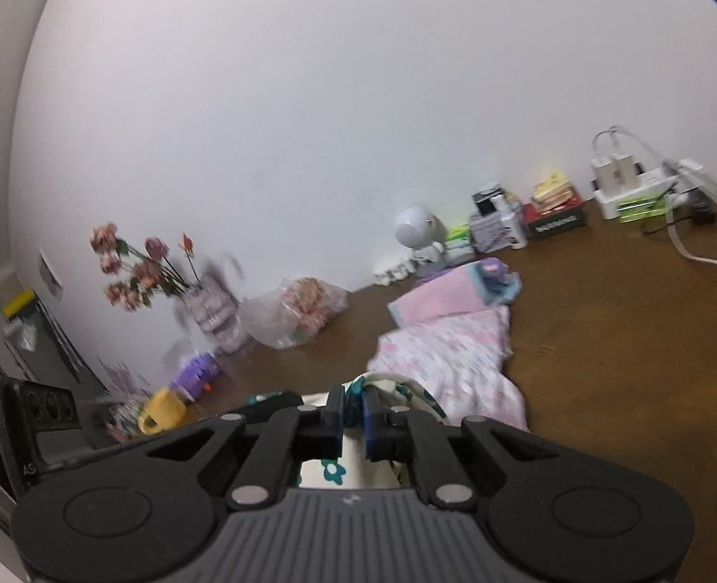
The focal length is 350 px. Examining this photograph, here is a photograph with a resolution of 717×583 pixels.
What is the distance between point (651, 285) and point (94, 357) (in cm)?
324.3

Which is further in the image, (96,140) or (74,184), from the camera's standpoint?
(74,184)

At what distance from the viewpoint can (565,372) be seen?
0.28m

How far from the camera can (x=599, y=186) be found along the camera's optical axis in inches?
18.64

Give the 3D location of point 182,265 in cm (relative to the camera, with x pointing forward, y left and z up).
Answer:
(99.5, 54.9, 8.7)

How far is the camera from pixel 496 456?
0.215 feet

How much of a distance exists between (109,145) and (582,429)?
138.0cm

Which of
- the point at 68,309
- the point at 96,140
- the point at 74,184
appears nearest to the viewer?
the point at 96,140

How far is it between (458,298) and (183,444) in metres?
0.37

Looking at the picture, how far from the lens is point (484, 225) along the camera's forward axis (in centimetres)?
55.4

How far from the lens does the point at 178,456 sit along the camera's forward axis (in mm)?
70

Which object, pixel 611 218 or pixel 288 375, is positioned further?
pixel 288 375

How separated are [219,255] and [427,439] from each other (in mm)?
982

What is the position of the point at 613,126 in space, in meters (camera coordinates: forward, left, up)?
(0.426, -0.430, 0.288)

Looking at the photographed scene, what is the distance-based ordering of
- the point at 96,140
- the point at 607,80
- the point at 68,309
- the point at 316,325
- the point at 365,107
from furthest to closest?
the point at 68,309 → the point at 96,140 → the point at 316,325 → the point at 365,107 → the point at 607,80

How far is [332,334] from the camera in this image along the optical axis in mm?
679

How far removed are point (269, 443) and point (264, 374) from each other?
672 mm

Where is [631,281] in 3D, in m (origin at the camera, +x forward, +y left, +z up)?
(0.304, -0.306, 0.016)

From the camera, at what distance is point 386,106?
0.58m

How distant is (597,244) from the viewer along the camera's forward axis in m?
0.40

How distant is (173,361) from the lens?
874mm

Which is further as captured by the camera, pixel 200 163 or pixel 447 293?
pixel 200 163

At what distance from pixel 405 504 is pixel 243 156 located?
32.68 inches
